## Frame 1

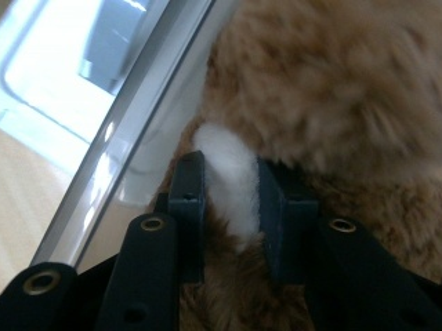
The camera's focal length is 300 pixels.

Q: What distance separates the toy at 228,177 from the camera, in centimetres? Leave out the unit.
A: 10.8
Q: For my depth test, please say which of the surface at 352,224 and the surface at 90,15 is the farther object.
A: surface at 90,15
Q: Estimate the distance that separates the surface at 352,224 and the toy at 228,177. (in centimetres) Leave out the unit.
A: 4.5
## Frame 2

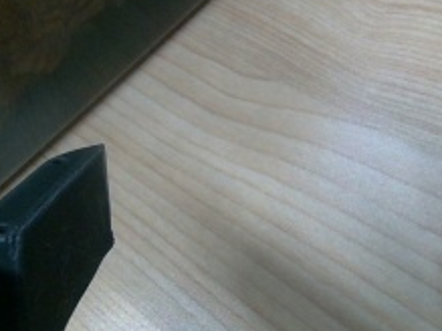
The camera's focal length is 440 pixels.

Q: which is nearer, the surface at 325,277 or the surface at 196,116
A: surface at 325,277
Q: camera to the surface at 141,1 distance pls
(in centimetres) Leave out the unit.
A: 16.3
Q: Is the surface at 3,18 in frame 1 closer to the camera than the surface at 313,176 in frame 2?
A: No
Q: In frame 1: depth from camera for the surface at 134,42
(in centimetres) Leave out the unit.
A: 21.0
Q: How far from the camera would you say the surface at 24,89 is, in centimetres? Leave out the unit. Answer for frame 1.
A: 20.7
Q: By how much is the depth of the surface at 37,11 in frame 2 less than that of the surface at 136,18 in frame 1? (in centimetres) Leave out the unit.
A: 7.3
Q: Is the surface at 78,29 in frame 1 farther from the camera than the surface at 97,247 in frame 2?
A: Yes
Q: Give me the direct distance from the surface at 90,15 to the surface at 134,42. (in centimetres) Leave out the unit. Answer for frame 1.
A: 4.3
